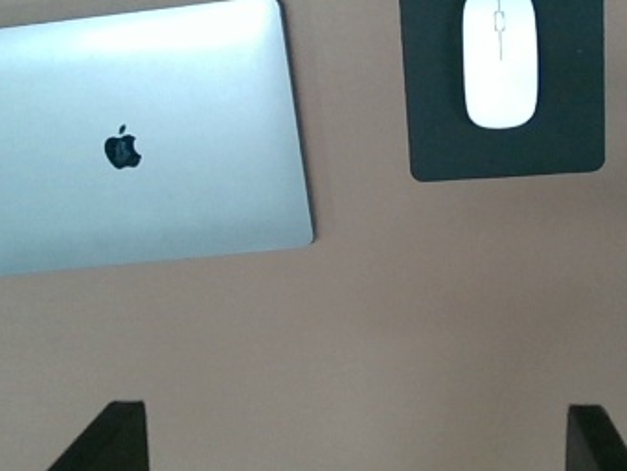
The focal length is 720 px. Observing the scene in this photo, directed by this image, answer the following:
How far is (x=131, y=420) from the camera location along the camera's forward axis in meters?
0.15

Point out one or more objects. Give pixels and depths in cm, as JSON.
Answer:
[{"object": "mouse", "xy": [499, 57], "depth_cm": 53.7}, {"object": "mat", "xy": [431, 118], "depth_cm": 58.6}]

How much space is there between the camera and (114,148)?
2.052 feet

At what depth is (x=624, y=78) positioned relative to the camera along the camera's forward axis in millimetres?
552

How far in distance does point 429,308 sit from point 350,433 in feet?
0.49

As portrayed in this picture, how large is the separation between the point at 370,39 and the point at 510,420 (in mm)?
372

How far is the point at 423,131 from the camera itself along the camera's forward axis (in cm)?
59.0

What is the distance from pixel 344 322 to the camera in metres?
0.66

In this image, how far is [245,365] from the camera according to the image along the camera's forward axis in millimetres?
683

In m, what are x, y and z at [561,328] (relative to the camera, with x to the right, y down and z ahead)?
(0.224, 0.084, 0.629)

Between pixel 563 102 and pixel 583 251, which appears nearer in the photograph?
pixel 563 102

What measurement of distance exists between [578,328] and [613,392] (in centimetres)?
7.4

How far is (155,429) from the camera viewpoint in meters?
0.72

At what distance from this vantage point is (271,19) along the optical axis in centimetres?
57.0

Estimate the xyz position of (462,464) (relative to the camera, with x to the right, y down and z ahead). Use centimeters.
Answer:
(14.3, 21.8, 68.7)

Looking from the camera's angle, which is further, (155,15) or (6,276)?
(6,276)

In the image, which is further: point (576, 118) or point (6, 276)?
point (6, 276)

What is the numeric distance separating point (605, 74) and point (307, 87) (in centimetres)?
24.7
